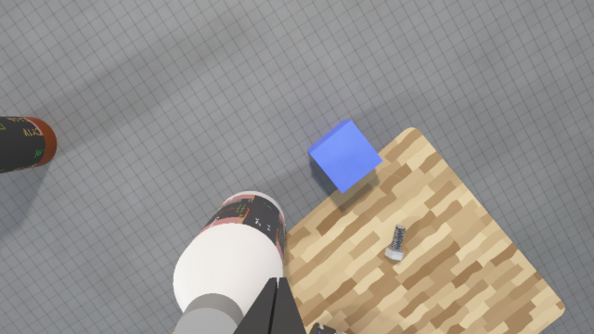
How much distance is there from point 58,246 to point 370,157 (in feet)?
0.989

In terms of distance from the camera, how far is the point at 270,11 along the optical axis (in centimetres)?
29.6

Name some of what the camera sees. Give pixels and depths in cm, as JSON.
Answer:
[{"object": "bottle", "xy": [229, 263], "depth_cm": 18.1}, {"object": "bolt", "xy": [396, 244], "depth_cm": 31.4}, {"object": "block", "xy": [344, 155], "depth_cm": 27.2}]

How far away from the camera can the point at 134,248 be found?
1.057 feet

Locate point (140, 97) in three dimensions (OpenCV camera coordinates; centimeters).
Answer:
(-14.1, -6.2, 30.4)

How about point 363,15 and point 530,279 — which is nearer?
point 363,15

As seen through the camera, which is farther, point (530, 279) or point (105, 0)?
point (530, 279)

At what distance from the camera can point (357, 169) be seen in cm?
27.4

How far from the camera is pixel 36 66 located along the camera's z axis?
0.979 ft

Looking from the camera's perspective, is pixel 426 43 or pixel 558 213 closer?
pixel 426 43

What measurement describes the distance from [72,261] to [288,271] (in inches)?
8.12

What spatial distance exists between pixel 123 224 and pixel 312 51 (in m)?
0.238

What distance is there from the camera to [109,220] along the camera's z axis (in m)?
0.318

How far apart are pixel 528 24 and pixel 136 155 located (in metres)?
0.374

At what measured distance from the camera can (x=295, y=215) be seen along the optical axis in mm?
321

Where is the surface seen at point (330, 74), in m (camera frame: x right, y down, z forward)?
(0.031, -0.083, 0.305)

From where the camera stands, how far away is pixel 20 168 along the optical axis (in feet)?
0.921

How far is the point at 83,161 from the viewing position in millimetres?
310
